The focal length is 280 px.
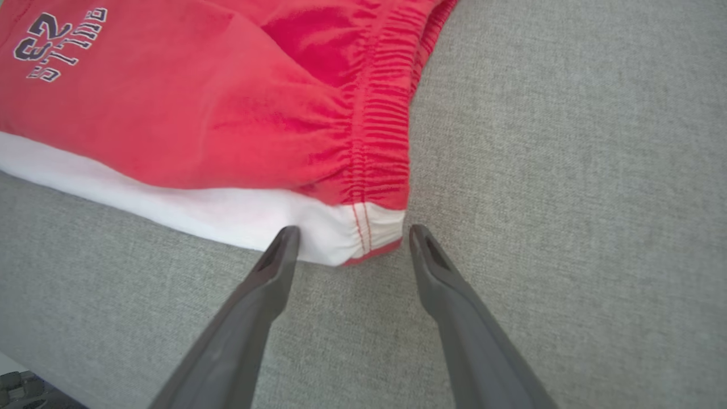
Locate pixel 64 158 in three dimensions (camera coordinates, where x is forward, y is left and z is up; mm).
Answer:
(132, 148, 22)

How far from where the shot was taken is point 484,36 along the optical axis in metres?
0.14

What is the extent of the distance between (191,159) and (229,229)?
0.102 feet

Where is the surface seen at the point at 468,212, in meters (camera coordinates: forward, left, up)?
(0.107, -0.041, -0.004)

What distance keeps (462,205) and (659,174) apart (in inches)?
3.19

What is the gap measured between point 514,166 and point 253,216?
0.11 m

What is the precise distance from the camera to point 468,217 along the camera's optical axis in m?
0.11

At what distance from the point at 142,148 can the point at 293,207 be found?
0.08 m

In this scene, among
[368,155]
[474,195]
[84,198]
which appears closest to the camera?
[368,155]

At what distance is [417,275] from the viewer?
8.7 centimetres

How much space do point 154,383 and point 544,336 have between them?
146mm

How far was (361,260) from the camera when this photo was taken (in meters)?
0.10

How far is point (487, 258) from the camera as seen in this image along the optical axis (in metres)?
0.10

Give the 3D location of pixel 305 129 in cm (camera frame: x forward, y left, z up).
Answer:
(9.4, 1.9, 2.5)

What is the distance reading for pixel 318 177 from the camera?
0.09 m

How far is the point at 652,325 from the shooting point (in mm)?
89

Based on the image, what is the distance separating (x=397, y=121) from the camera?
9.2 cm

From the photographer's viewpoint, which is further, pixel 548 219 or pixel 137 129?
pixel 137 129

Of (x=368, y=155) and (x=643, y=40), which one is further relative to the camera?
(x=643, y=40)

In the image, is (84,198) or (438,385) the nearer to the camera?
(438,385)

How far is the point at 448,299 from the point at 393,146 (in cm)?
4.7

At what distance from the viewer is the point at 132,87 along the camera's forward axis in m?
0.14

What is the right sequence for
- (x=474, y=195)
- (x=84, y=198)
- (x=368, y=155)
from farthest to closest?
(x=84, y=198)
(x=474, y=195)
(x=368, y=155)
